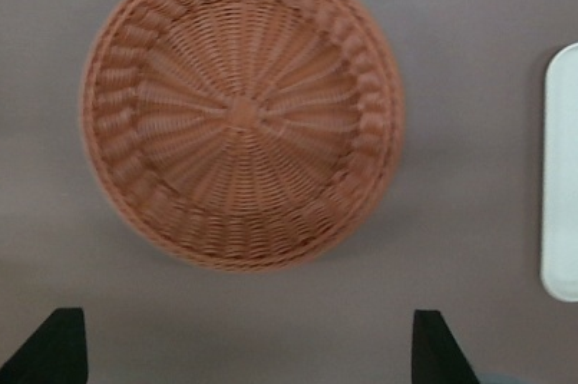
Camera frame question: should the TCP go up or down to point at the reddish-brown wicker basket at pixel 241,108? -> up
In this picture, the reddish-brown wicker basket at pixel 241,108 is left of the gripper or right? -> left
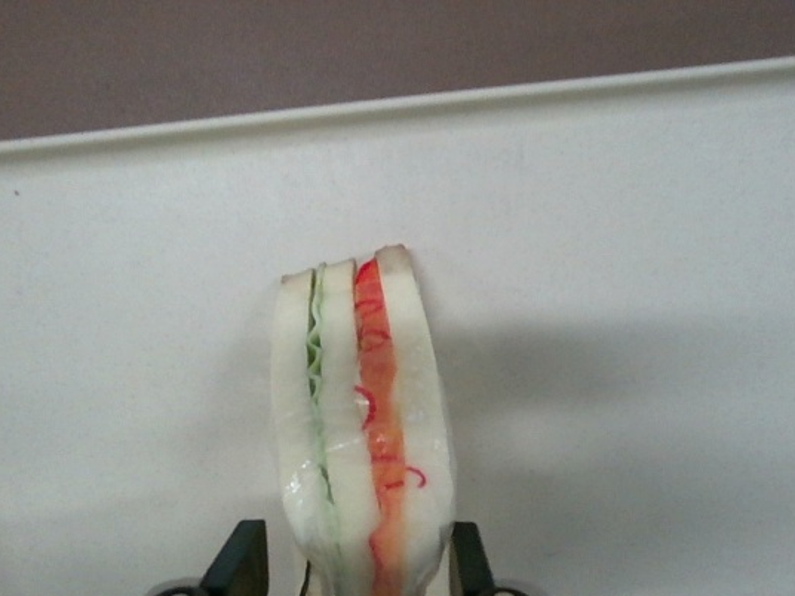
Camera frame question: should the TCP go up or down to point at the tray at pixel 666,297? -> up
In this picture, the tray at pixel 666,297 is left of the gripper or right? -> right
